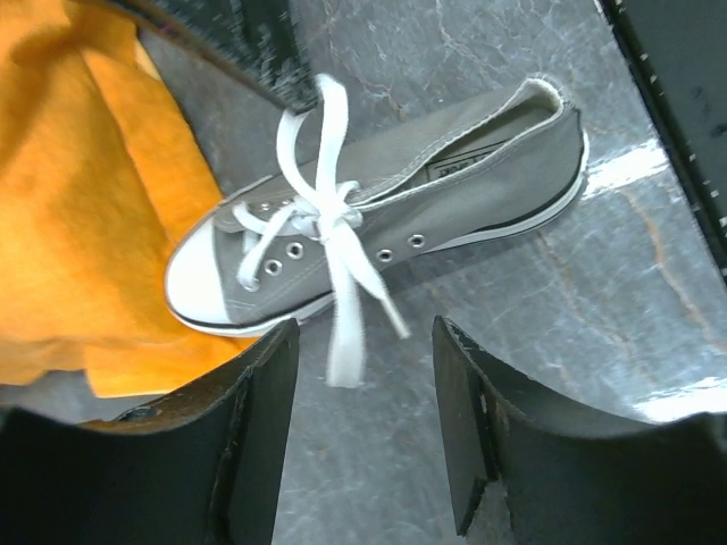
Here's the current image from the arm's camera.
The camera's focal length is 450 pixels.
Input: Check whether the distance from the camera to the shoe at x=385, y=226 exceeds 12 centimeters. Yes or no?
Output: Yes.
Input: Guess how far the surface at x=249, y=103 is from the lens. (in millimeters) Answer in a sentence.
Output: The surface at x=249, y=103 is at a depth of 311 millimeters.
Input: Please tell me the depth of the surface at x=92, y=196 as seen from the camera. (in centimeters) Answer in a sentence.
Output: The distance between the lens and the surface at x=92, y=196 is 27.2 centimeters.
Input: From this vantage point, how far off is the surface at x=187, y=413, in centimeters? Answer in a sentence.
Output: In camera coordinates, the surface at x=187, y=413 has a depth of 7.3 centimeters.
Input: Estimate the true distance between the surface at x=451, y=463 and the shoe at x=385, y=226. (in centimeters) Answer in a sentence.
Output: The surface at x=451, y=463 and the shoe at x=385, y=226 are 11.3 centimeters apart.
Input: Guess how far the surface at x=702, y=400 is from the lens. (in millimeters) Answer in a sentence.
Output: From where the picture was taken, the surface at x=702, y=400 is about 190 millimeters away.
